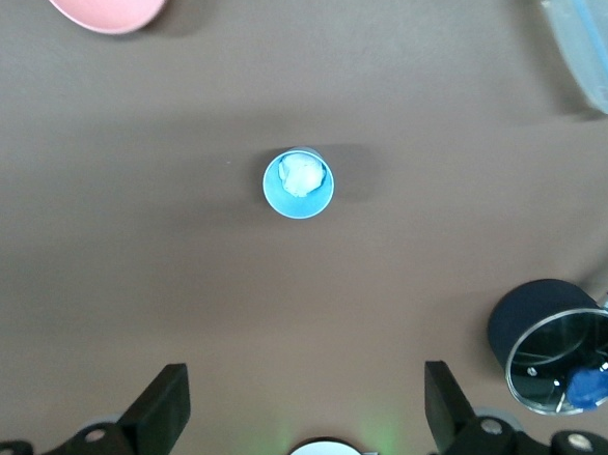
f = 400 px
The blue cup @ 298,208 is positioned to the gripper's left.
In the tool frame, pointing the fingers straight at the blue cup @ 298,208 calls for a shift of 3.0 centimetres left and 3.7 centimetres up.
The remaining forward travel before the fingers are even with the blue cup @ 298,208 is 33.4 centimetres.
